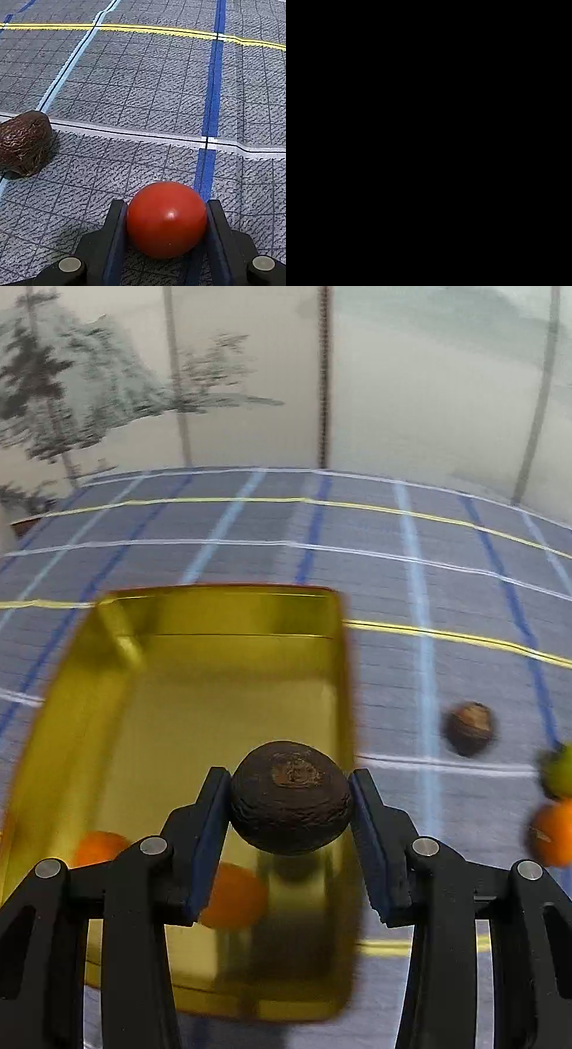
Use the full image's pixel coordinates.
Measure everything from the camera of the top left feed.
| the red tomato at column 167, row 218 breadth | 1.2in |
| lens-to-red tomato at column 167, row 218 distance | 4.0in |
